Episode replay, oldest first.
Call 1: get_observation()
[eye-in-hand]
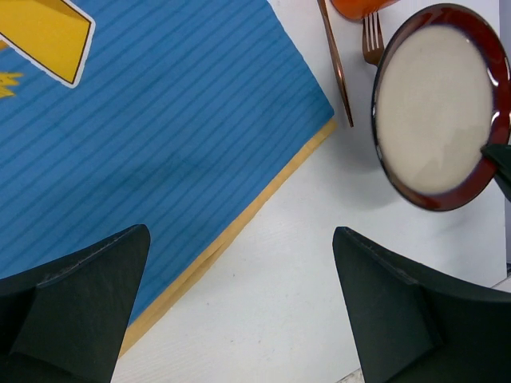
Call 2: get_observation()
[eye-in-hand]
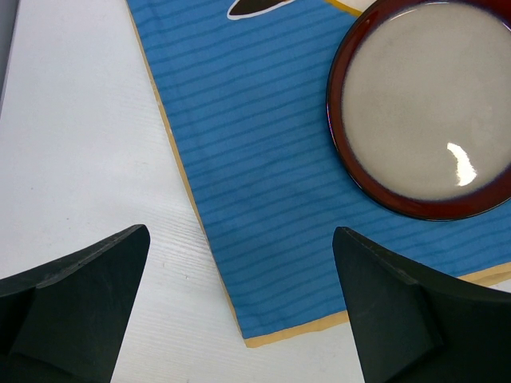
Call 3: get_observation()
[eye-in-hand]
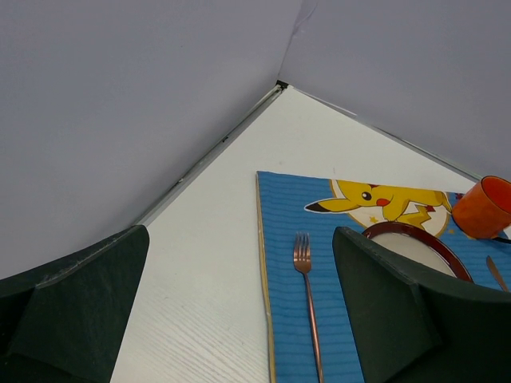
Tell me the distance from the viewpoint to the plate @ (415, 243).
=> 523 mm
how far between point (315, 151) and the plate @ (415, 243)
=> 251 mm
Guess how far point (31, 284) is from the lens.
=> 77 mm
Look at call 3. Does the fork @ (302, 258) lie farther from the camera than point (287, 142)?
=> No
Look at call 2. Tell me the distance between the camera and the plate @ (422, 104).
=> 273 mm
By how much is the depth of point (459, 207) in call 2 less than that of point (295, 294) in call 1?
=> 104 mm
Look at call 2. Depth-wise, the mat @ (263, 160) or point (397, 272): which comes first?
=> Point (397, 272)
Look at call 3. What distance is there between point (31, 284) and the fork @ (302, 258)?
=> 412 mm
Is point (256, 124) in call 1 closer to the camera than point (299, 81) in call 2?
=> No
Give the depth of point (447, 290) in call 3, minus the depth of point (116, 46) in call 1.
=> -195 mm
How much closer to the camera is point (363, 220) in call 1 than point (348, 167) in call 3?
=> 193 mm
